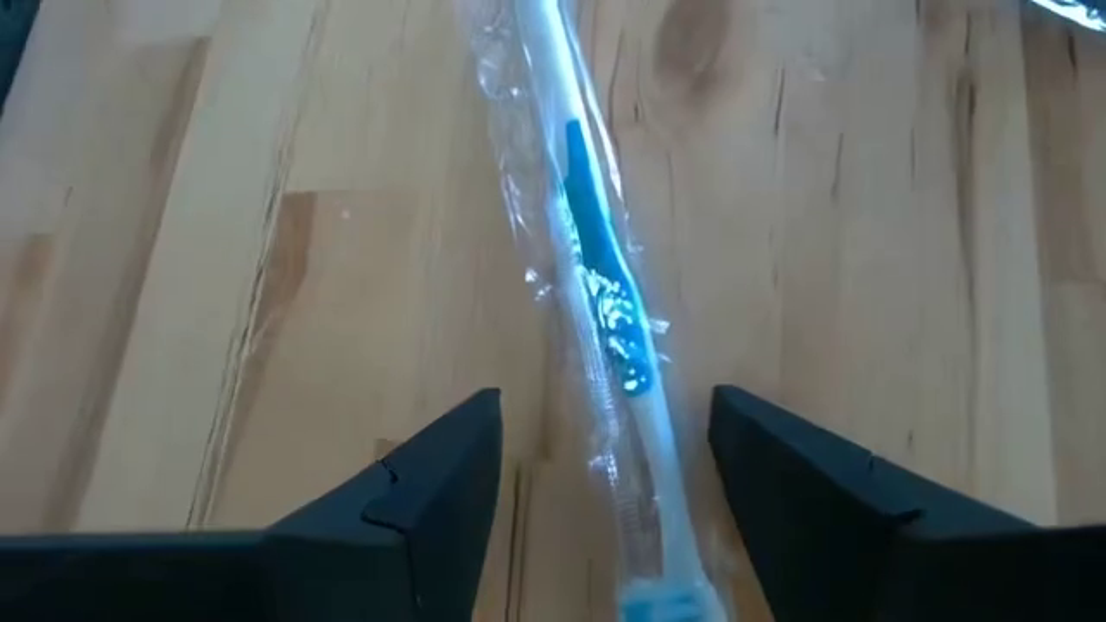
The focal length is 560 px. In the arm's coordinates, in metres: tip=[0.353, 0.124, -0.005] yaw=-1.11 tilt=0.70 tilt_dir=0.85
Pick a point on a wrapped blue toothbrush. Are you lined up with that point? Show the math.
Wrapped blue toothbrush: pixel (597, 311)
Where the gripper would land if lowered straight down: (618, 407)
Error right in the image ≈ -0.004 m
Error up in the image ≈ 0.020 m
Image right, in the arm's axes = (cos(yaw), sin(yaw)) = (cos(-1.11), sin(-1.11)) = (0.445, -0.896)
Image up, in the arm's axes = (-sin(yaw), cos(yaw)) = (0.896, 0.445)
Move = error right × image right + error up × image up = -0.004 × (0.445, -0.896) + 0.020 × (0.896, 0.445) = (0.016, 0.012) m
Target = tip + move = (0.353, 0.124) + (0.016, 0.012) = (0.369, 0.136) m
Length of the move = √(0.016² + 0.012²) = 0.02000 m
Lined up (within 0.02 m)? 0.02000 ≥ 0.02, so no
